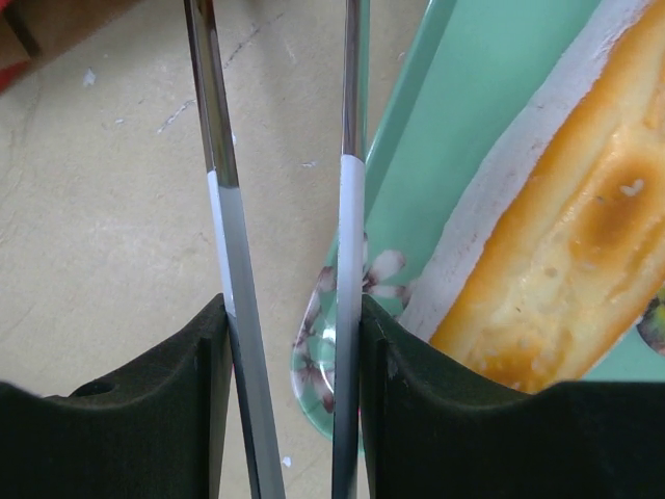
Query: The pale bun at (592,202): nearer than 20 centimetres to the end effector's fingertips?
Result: yes
